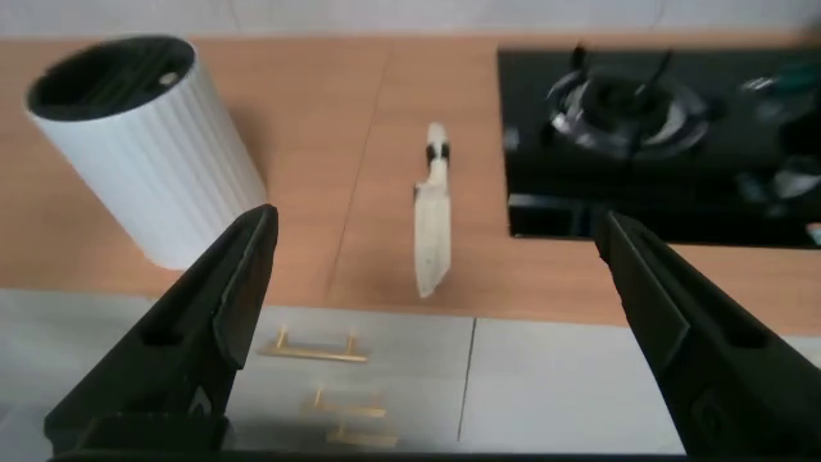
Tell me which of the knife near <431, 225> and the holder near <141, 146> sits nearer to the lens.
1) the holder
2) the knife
1
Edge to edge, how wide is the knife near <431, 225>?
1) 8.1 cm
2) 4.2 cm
2
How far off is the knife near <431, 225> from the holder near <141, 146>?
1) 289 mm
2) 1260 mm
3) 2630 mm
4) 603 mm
1
